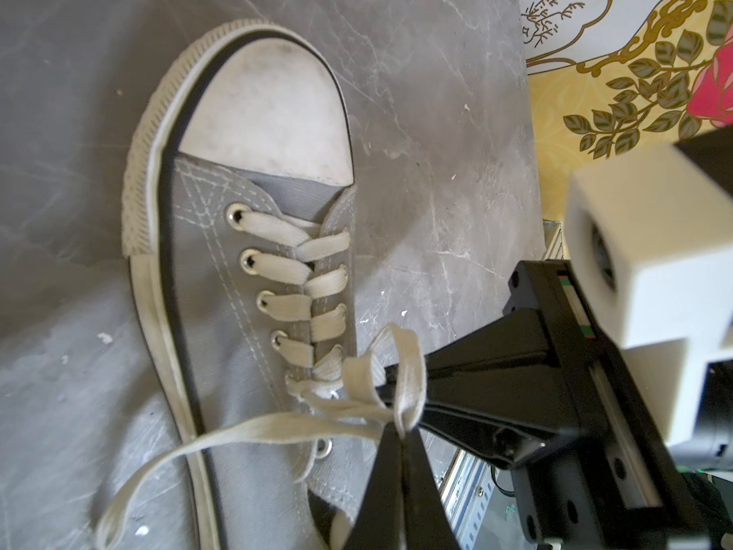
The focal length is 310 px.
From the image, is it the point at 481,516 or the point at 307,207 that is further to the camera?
the point at 481,516

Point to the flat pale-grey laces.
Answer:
[287, 425]

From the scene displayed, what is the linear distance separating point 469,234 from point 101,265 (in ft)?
0.920

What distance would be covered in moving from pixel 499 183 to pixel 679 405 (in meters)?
0.312

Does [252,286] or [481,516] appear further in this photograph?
[481,516]

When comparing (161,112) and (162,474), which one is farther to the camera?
(162,474)

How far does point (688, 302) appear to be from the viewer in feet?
0.180

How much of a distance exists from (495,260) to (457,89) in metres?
0.184

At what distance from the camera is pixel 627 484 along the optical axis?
0.092 m

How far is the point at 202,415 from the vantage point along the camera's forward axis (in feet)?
0.403

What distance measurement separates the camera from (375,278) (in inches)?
8.60

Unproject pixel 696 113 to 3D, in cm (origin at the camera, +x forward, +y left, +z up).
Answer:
(35.6, -43.3, 19.8)

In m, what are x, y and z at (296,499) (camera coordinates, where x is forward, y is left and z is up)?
(0.144, 0.030, -0.094)

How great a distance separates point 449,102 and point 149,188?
24.2 centimetres

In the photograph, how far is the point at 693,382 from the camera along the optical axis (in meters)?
0.070

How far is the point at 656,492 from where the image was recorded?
8.7 centimetres

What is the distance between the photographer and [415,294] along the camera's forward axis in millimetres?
254

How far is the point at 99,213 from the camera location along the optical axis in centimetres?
11.7
